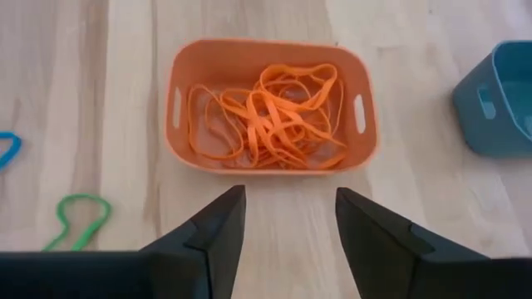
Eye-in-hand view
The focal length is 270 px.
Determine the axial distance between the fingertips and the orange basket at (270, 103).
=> Approximately 0.124 m.
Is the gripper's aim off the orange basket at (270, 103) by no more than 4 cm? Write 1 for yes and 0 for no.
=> 1
